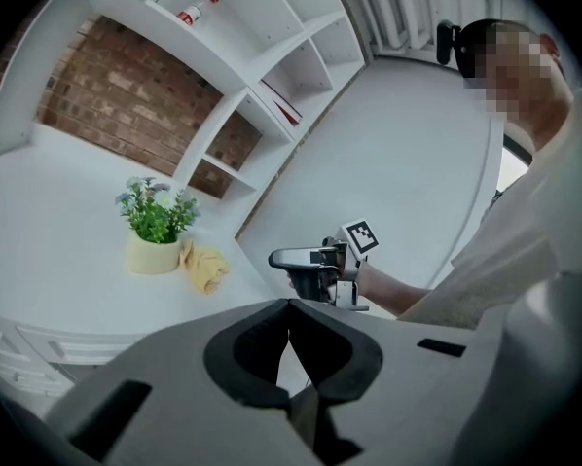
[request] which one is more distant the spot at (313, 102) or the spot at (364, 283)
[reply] the spot at (313, 102)
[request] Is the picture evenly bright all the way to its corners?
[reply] No, the corners are dark.
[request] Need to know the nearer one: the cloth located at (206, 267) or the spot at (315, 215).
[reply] the cloth located at (206, 267)
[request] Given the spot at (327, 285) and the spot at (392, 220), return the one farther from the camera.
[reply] the spot at (392, 220)
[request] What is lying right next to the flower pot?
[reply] A yellow cloth
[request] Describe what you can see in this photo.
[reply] A tilted indoor view shows white furniture with open shelves, a brick-patterned back panel, and a white surface holding some items. A person with a blurred-out face stands at the right, holding a device with a black-and-white square marker on it. The dark jaws of a gripper are at the bottom of the view.
